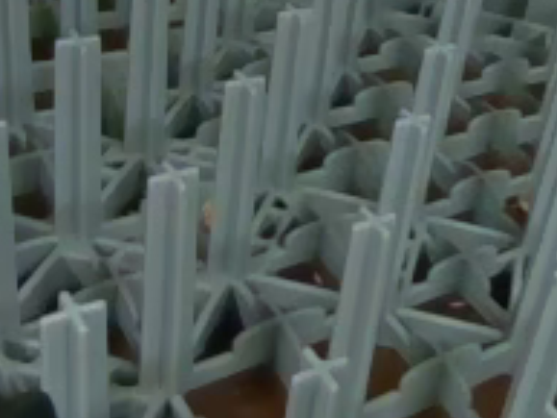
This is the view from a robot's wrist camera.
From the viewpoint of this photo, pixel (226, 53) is 46 cm away.
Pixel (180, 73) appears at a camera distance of 44 cm.
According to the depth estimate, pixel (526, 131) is 43 cm from the camera.
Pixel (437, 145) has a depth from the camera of 41 cm.
